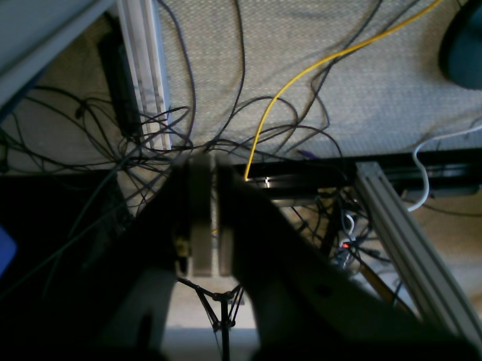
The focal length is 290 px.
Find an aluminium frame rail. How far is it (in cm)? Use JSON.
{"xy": [405, 246], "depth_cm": 58.2}
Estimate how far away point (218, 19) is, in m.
0.565
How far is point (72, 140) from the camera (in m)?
0.761
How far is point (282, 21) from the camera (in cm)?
56.7
